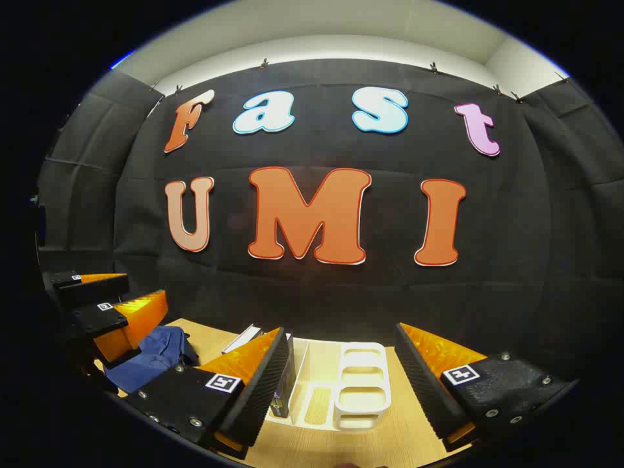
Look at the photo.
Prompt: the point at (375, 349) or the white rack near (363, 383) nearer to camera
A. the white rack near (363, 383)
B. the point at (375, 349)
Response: A

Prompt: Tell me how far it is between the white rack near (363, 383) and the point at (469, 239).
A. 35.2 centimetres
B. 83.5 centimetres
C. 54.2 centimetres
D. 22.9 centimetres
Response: C

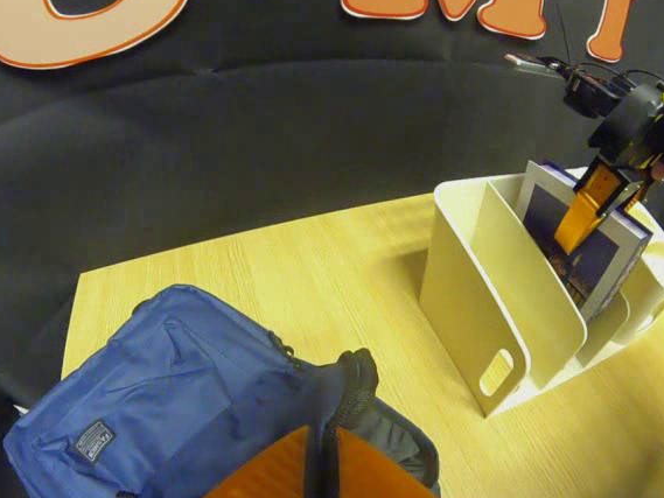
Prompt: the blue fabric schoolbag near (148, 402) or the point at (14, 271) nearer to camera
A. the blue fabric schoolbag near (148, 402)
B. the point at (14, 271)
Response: A

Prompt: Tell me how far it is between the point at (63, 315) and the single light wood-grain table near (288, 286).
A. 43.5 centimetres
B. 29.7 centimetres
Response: A

